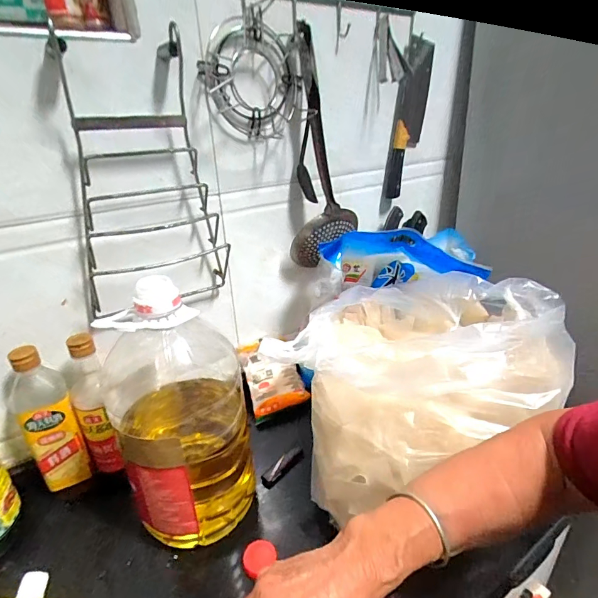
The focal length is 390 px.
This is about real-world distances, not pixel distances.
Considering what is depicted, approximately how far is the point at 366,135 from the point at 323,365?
2.038 ft

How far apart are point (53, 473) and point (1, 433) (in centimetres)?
9.5

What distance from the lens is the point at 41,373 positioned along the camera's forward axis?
519mm

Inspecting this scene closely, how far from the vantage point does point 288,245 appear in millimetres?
719

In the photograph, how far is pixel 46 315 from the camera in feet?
1.76

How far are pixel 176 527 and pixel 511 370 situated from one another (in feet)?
1.40

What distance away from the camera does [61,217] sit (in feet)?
1.65

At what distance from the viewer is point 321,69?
724mm

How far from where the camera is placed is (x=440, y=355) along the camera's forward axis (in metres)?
0.41

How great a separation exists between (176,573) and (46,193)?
0.49 meters

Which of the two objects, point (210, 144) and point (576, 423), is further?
point (210, 144)

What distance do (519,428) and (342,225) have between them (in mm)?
422

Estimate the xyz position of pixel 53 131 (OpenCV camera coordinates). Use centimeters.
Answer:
(-29.6, -20.2, 47.0)

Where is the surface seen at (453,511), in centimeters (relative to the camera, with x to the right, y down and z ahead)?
(12.6, 17.3, 31.9)

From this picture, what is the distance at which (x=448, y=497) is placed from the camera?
0.32m

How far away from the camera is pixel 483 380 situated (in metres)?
0.41

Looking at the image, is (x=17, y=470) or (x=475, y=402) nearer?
(x=475, y=402)

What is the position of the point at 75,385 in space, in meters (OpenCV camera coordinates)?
(-0.331, 0.128, 0.578)

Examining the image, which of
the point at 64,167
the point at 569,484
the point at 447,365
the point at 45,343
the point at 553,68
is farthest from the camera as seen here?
the point at 553,68

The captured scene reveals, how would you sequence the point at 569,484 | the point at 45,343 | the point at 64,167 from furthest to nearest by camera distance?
the point at 45,343, the point at 64,167, the point at 569,484

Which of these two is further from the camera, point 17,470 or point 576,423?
point 17,470

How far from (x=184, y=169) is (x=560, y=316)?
1.726 feet

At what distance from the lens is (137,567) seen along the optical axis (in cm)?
47.9
